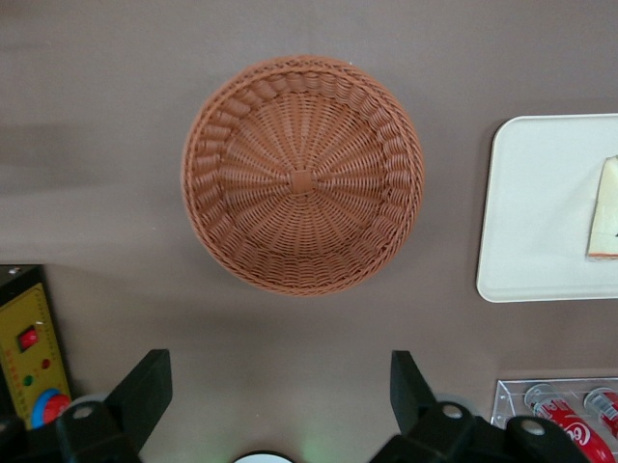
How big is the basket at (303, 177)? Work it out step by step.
Physical size ≈ 28.7 cm
Edge pixels: (182, 176), (423, 176)
Apparent size = 423 − 182 = 241 px
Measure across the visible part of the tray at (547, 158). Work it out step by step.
Physical size ≈ 26.9 cm
Edge pixels: (547, 116), (547, 300)
Apparent size = 300 − 116 = 184 px
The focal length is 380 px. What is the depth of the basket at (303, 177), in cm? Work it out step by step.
Depth = focal length × physical size / apparent size = 380 × 28.7 / 241 = 45.3 cm
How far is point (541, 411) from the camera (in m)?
0.58
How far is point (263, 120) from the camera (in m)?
0.47
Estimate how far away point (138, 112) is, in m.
0.47
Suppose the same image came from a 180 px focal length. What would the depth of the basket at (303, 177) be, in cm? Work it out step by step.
Depth = focal length × physical size / apparent size = 180 × 28.7 / 241 = 21.4 cm
